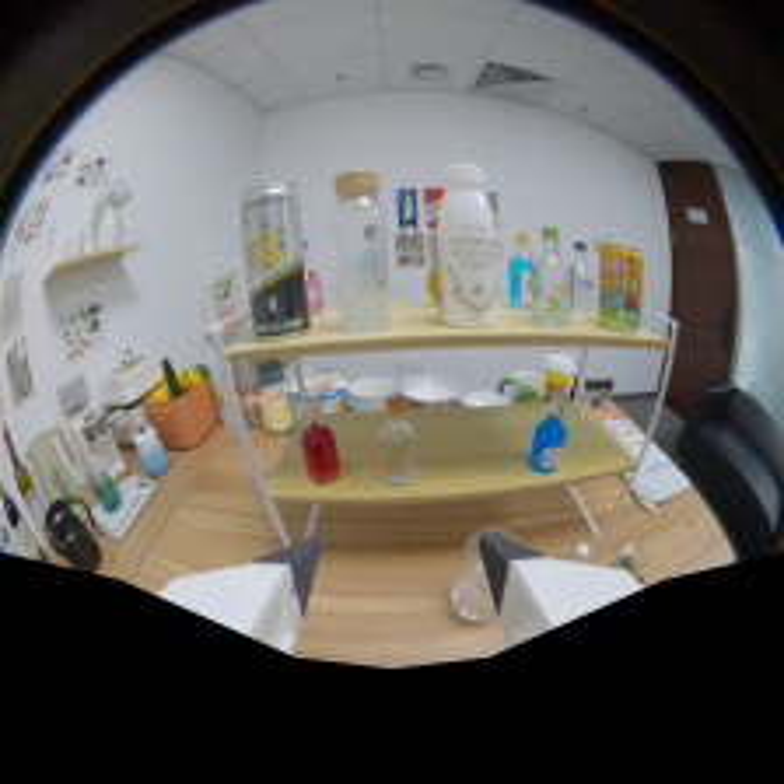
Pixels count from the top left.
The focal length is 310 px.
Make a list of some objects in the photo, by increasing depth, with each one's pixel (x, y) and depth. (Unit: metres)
black and silver can: [271, 215], 0.206 m
white bottle: [467, 236], 0.220 m
yellow beverage can: [621, 267], 0.222 m
clear glass: [362, 250], 0.228 m
small clear glass bottle: [551, 271], 0.236 m
clear glass: [470, 593], 0.256 m
blue liquid bottle: [551, 435], 0.301 m
small clear glass bottle: [397, 442], 0.306 m
red liquid bottle: [320, 446], 0.313 m
clear glass: [586, 299], 0.325 m
blue liquid bottle: [519, 271], 0.327 m
two-tier wooden rack: [463, 453], 0.375 m
orange basket: [187, 421], 0.639 m

